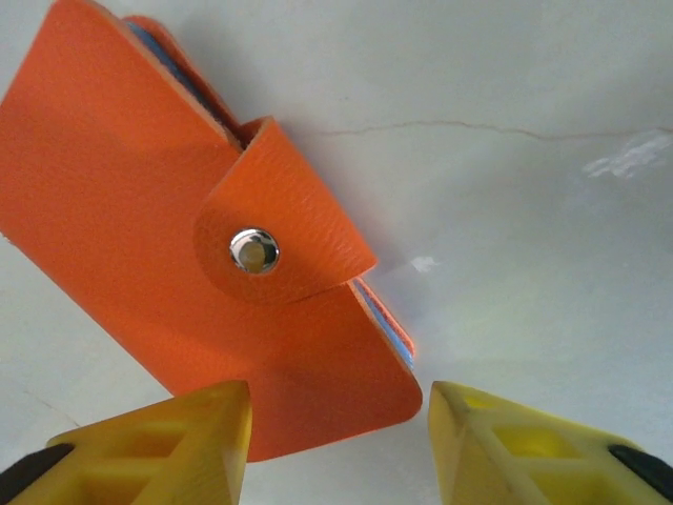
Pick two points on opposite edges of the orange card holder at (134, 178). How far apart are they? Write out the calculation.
True size ≈ 10.3 cm
Edges: (21, 66), (398, 422)
Size in pixels = √((398 - 21)² + (422 - 66)²) = 519 px
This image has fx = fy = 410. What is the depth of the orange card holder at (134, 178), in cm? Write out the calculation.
Depth = focal length × true size / size in pixels = 410 × 10.3 / 519 = 8.1 cm
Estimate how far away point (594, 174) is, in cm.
7.5
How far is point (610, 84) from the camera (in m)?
0.068
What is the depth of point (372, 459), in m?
0.133
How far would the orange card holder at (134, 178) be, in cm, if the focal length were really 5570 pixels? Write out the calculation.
Depth = focal length × true size / size in pixels = 5570 × 10.3 / 519 = 110.5 cm
